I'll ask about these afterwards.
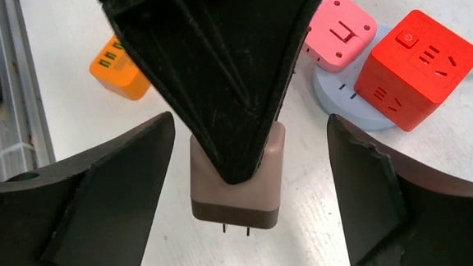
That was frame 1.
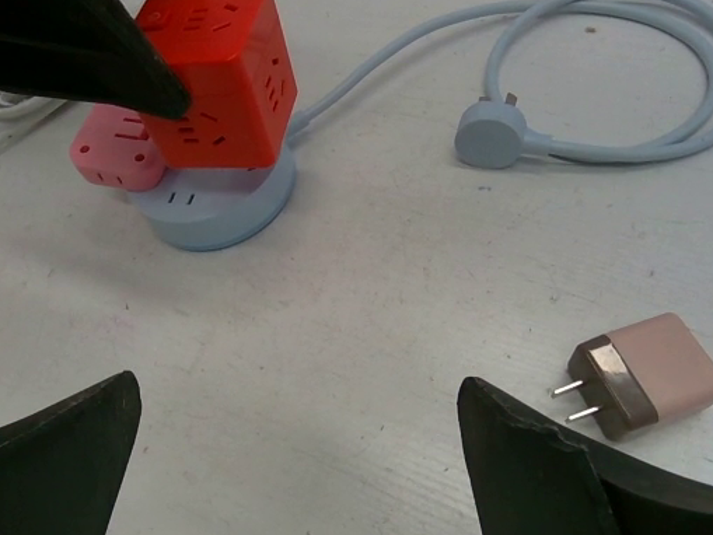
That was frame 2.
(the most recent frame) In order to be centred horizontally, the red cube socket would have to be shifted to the right.
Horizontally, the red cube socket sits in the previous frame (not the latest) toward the right.
